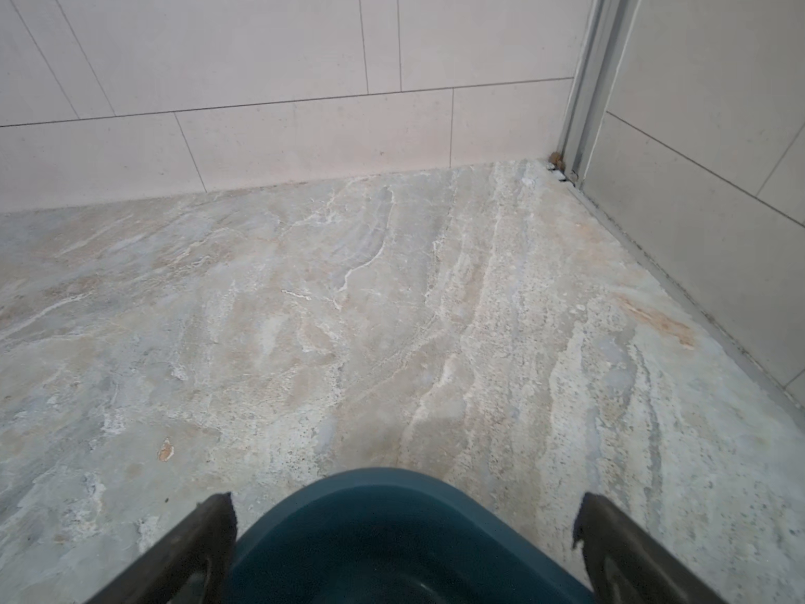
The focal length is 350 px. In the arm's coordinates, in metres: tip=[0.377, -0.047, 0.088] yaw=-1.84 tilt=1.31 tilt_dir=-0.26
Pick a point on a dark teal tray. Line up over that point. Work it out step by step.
Dark teal tray: at (391, 482)
Spot straight below the gripper: (408, 594)
Offset right in the image ≈ -0.002 m
Offset up in the image ≈ 0.013 m
Image right, in the arm's axes = (cos(yaw), sin(yaw)) = (cos(-1.84), sin(-1.84)) = (-0.266, -0.964)
Image up, in the arm's axes = (-sin(yaw), cos(yaw)) = (0.964, -0.266)
Move = offset right × image right + offset up × image up = -0.002 × (-0.266, -0.964) + 0.013 × (0.964, -0.266) = (0.013, -0.002) m
Target = tip + move = (0.377, -0.047) + (0.013, -0.002) = (0.390, -0.049) m
Length of the move = √(0.013² + (-0.002)²) = 0.013 m
Already lined up (within 0.02 m)? 0.013 < 0.02, so yes
